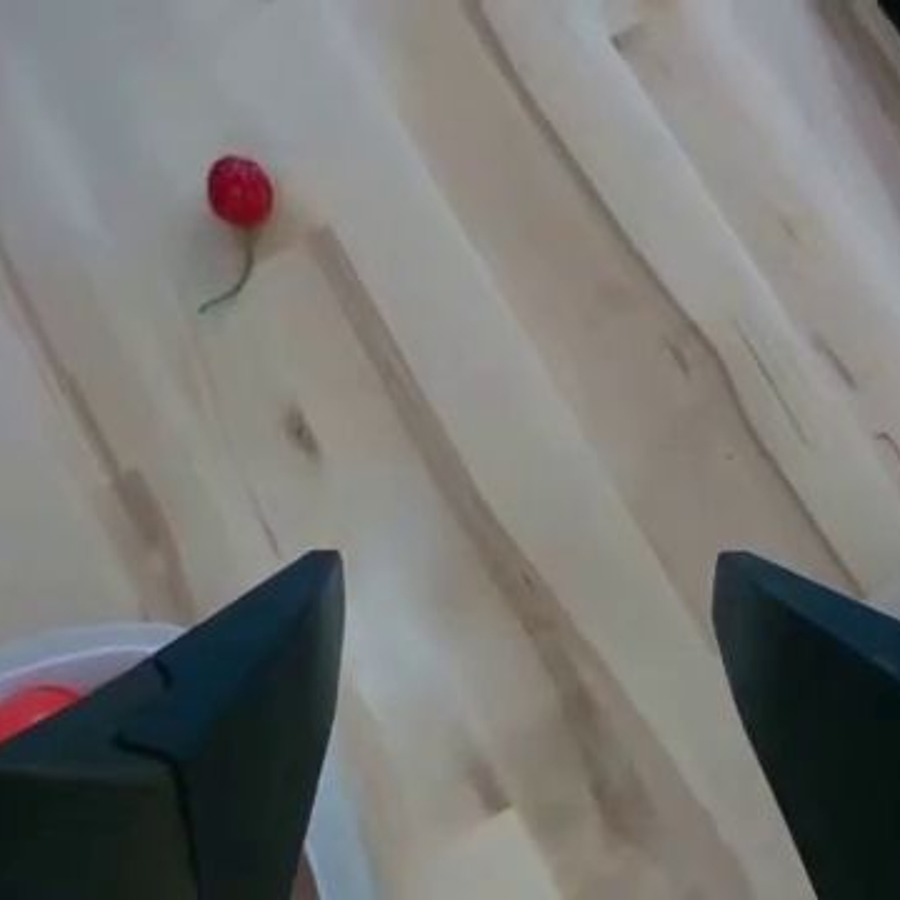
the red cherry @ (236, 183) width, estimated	24 millimetres
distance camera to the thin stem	324 millimetres
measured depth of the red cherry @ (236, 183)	304 millimetres
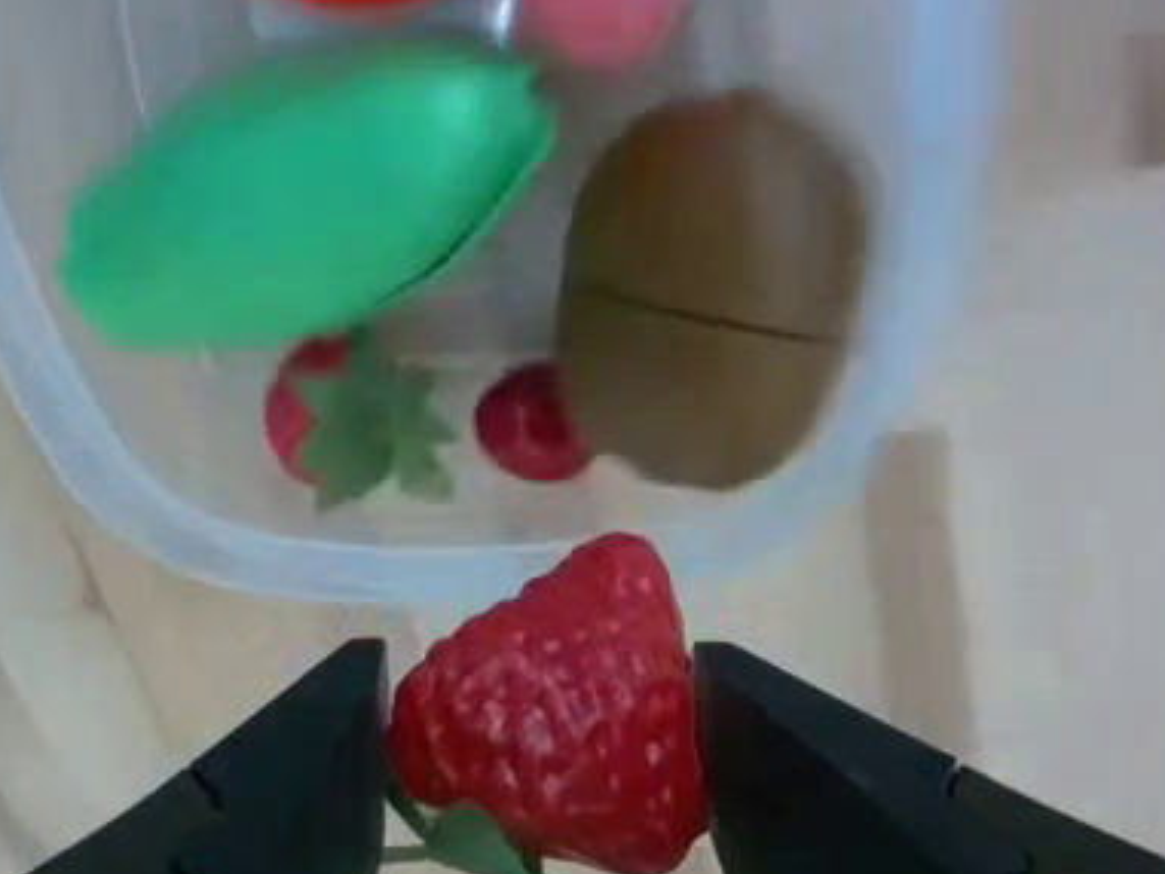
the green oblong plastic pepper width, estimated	48 millimetres
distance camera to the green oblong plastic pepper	171 millimetres
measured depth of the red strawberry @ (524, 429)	212 millimetres
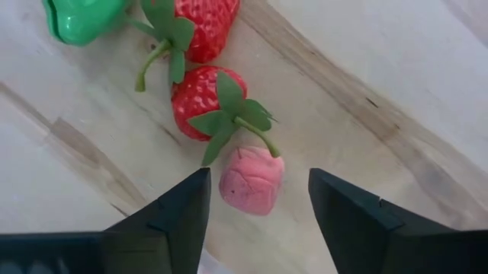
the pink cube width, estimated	24 millimetres
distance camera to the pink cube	104 millimetres
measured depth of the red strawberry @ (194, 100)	94 millimetres
